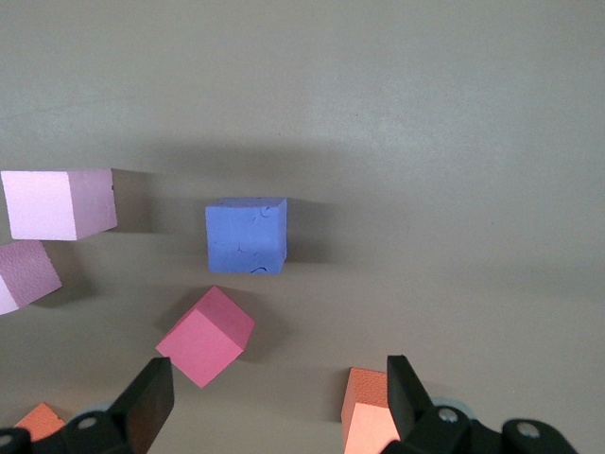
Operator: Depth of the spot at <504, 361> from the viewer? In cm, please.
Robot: 38.6
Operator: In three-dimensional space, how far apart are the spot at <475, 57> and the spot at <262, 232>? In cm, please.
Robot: 24.6
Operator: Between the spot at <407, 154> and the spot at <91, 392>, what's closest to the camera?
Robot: spot at <407, 154>
